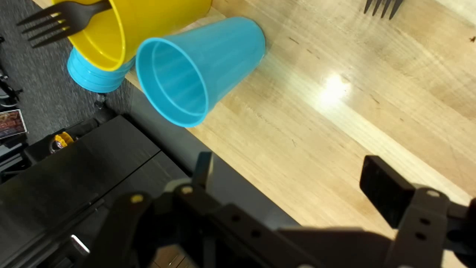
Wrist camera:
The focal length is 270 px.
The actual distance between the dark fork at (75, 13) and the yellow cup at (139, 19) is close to 0.068 metres.
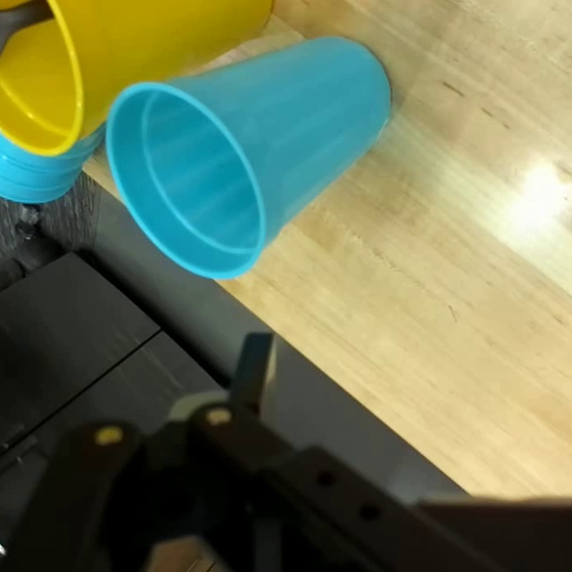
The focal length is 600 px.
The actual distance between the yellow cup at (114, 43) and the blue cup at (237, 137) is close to 0.067 metres.
